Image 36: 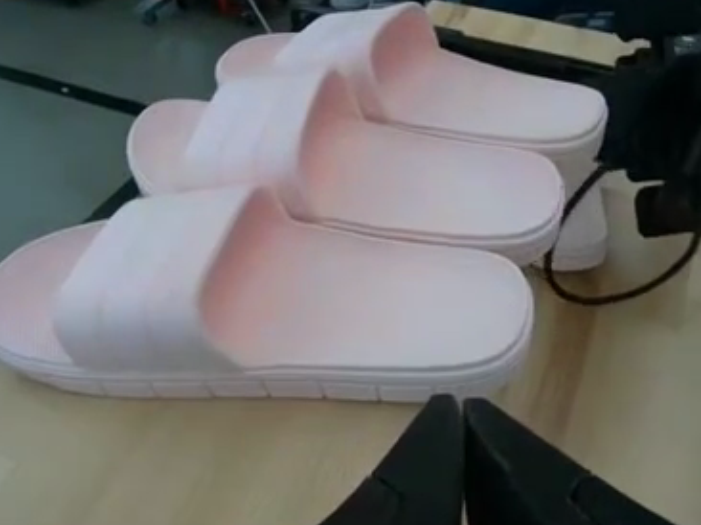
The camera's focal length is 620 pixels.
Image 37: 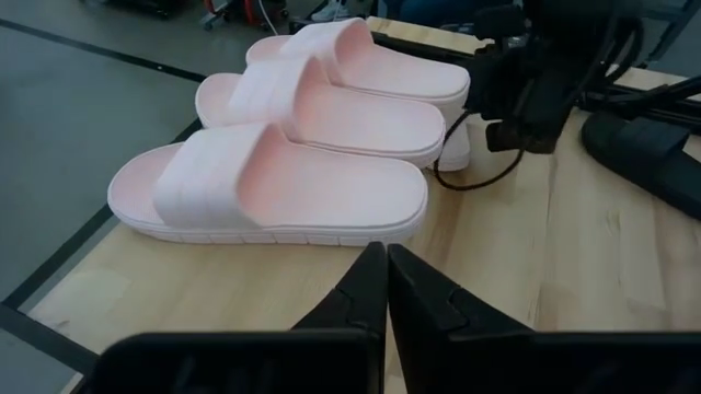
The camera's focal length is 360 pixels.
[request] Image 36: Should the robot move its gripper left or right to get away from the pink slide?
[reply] right
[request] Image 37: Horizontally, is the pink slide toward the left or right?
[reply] left
